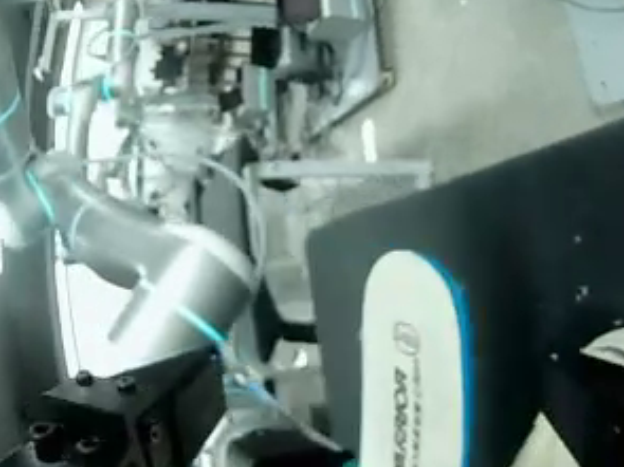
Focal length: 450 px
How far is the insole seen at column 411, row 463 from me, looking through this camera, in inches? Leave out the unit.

6.1

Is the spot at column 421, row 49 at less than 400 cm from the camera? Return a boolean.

true

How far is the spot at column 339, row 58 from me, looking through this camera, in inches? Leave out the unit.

82.4

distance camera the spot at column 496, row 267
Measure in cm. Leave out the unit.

35.4

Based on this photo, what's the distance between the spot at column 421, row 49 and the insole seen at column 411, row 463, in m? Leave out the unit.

1.673

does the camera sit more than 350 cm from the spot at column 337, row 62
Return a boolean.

false

